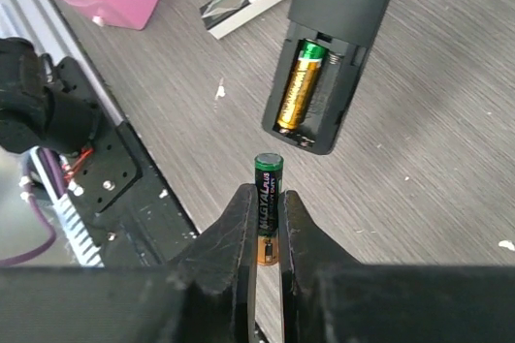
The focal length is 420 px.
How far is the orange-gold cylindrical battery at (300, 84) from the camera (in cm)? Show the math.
Actual size ≈ 4.2 cm
Edges: (285, 130), (315, 43)
Apparent size = sqrt((315 - 285)^2 + (130 - 43)^2) = 92 px
Distance from the camera = focal length * actual size / apparent size = 420 * 4.2 / 92 = 19.2 cm
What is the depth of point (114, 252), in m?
0.417
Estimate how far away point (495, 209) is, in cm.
30.1
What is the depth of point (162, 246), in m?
0.399
